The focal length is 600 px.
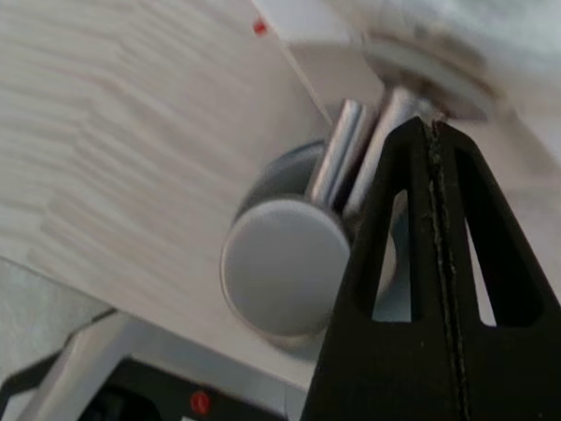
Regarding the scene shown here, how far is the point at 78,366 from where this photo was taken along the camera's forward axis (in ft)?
3.147

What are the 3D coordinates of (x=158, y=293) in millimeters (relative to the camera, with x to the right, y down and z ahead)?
(-73, 51, 391)

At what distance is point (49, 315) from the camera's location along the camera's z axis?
4.048 feet

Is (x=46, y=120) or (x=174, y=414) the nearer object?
(x=46, y=120)

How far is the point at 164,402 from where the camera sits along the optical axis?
3.076ft

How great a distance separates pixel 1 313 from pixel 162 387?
478 mm

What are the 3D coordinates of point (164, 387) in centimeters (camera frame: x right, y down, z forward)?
(-16.5, 26.0, 94.0)

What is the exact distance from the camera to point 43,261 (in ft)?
1.327

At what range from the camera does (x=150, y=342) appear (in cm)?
95.2

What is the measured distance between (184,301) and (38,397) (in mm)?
679

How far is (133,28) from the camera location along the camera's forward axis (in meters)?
0.392

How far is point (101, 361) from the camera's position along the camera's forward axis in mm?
956

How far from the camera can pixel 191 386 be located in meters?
0.933

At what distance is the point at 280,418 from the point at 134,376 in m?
0.226

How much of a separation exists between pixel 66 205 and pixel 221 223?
0.323ft

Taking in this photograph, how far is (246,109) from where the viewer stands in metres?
0.379

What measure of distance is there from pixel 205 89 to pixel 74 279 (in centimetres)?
14.4

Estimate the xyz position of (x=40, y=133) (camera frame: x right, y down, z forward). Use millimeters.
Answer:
(-149, -50, 403)

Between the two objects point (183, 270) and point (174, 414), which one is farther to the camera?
point (174, 414)

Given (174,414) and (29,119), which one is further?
(174,414)

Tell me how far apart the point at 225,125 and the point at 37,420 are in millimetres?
733
